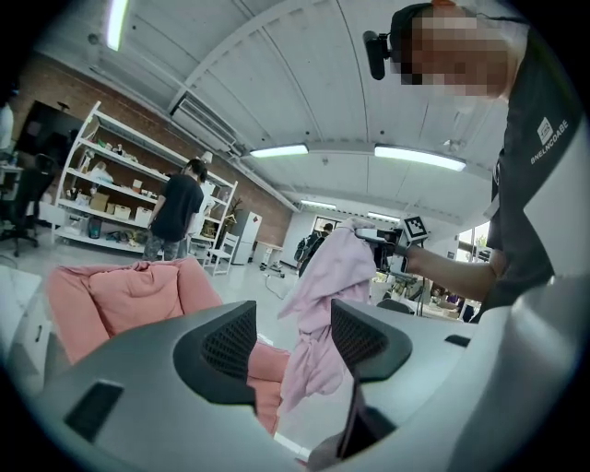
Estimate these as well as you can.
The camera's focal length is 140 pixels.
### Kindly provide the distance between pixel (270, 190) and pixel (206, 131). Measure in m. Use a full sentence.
A straight line from pixel (270, 190) to pixel (206, 131) would be 2.82 meters long.

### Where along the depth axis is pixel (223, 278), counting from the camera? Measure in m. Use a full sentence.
The distance between the camera and pixel (223, 278) comes out to 2.67 meters.

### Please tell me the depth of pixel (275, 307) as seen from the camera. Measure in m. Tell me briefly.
In camera coordinates, pixel (275, 307) has a depth of 2.32 meters.

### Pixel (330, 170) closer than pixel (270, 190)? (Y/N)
Y

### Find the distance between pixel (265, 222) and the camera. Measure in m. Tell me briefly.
In camera coordinates, pixel (265, 222) has a depth of 5.53 meters.

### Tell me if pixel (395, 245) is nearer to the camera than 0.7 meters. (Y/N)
Y

